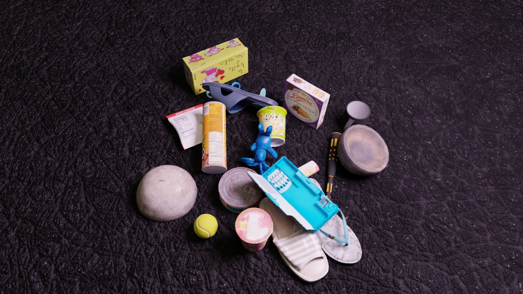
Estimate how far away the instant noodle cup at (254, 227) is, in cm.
100.2
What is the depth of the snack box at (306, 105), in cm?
122.7
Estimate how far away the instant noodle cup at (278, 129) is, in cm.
120.7
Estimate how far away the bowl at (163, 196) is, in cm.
108.1
